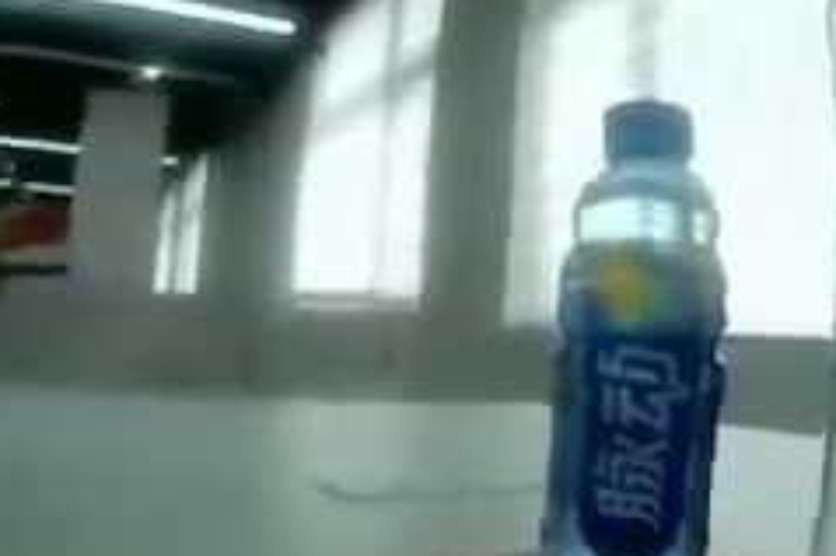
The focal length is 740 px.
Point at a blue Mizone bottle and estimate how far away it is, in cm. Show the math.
Pixel: (631, 386)
Edge pixels: (552, 352), (723, 364)
Size in the image = √((723 - 552)² + (364 - 352)²) = 171 px
Real size ≈ 6.8 cm
Distance = focal length × real size / size in the image = 740 × 6.8 / 171 = 29.4 cm
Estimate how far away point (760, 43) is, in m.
1.77
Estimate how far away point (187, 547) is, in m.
0.36
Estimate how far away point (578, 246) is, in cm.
29.4
